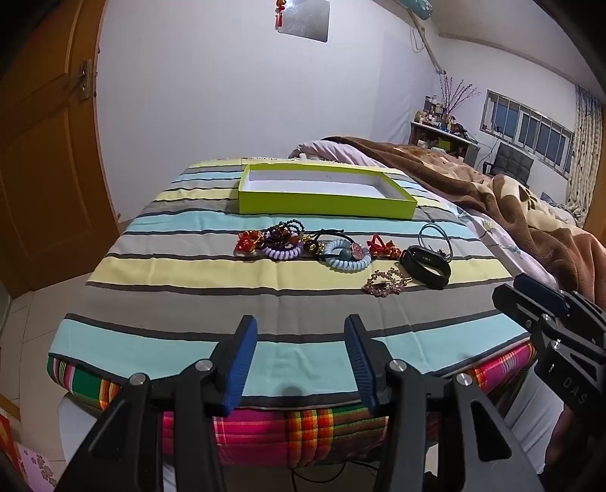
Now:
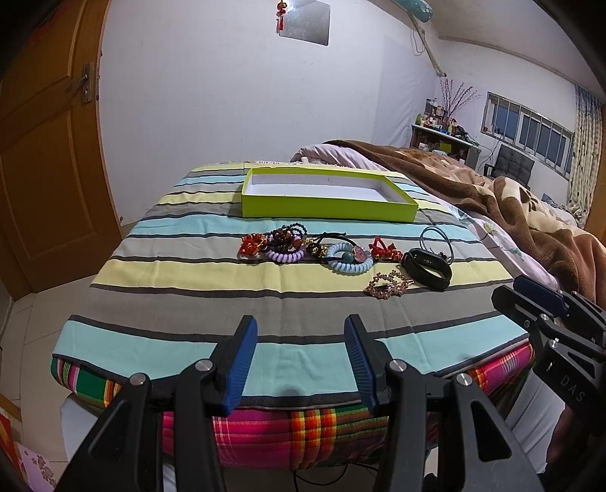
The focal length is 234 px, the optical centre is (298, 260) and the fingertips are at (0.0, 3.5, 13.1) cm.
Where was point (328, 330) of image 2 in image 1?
[325, 329]
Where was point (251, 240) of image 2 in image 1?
[248, 236]
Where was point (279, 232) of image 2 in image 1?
[276, 229]
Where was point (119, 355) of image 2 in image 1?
[114, 354]
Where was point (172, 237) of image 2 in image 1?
[168, 233]
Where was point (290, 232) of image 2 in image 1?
[287, 228]
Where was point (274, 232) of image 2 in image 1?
[271, 229]
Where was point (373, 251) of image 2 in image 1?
[371, 248]
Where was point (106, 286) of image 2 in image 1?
[103, 284]
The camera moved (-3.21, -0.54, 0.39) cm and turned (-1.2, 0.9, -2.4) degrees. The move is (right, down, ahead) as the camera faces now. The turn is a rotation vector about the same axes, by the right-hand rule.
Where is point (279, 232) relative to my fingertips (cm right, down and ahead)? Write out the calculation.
Match in image 1: (276, 229)
Lens distortion: small
Without the rotation = (276, 229) rotated by (1.2, -0.9, 2.4) degrees = (274, 223)
Disparity in y = 223 − 232 = -9 px, too small to triangulate
Depth by eye ≈ 25.8 cm
Right of the camera = (x − centre x) × depth / focal length = (279 − 298) × 25.8 / 234 = -2.1 cm
Down from the camera = (y − centre y) × depth / focal length = (232 − 260) × 25.8 / 234 = -3.1 cm
From the fingertips = (right, down, depth) − fingertips = (-2.1, -3.1, 25.8) − (0.0, 3.5, 13.1) = (-2.1, -6.6, 12.7) cm
If I closed now, would that point be between the fingertips? no
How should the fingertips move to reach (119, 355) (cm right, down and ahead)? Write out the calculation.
Match in image 1: (114, 354)
Lens distortion: too large to triangulate
Depth by eye ≈ 13.7 cm
Right of the camera ≈ -14.6 cm
Down from the camera ≈ 7.8 cm
From the fingertips = (right, down, depth) − fingertips = (-14.6, 7.8, 13.7) − (0.0, 3.5, 13.1) = (-14.6, 4.3, 0.6) cm
If I closed now, would that point be between the fingertips? no
